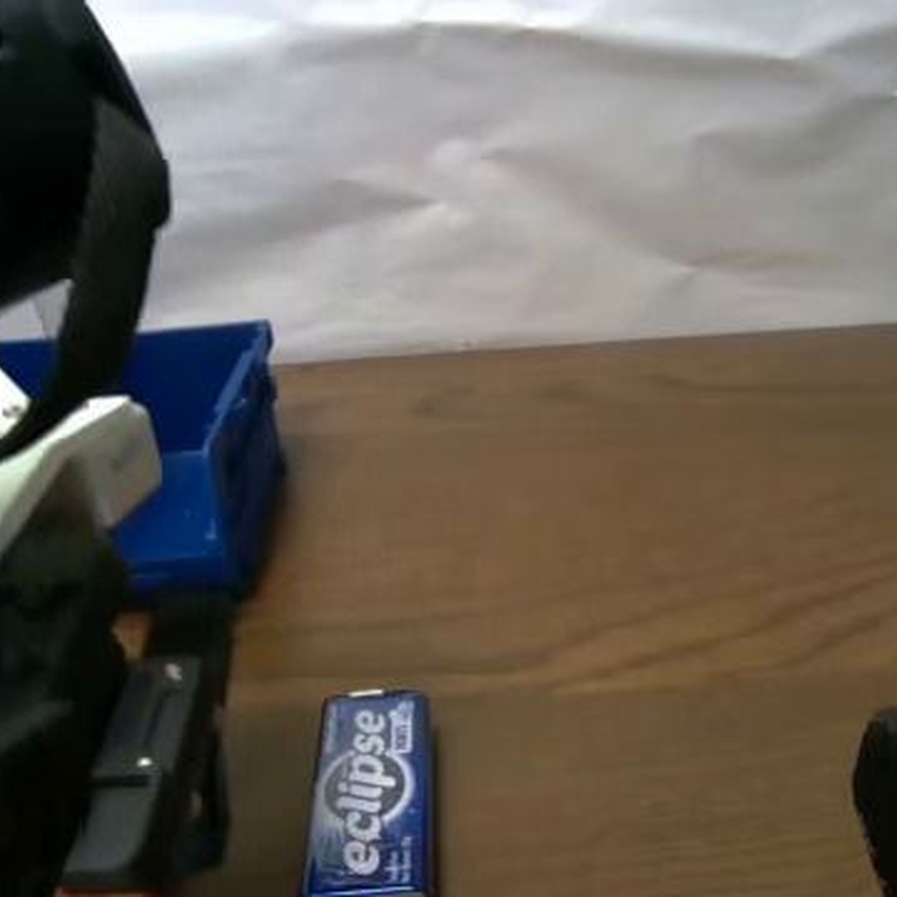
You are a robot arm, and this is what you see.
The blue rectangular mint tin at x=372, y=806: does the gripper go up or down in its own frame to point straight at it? down
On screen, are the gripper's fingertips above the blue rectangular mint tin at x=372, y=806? yes
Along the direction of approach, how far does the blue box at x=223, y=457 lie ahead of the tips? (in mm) 245 mm
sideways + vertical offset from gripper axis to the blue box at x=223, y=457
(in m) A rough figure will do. 0.12 m left / 0.10 m down
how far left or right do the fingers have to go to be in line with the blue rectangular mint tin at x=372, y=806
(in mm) 35 mm left
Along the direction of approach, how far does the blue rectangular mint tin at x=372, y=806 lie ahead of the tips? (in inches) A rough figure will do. 4 in
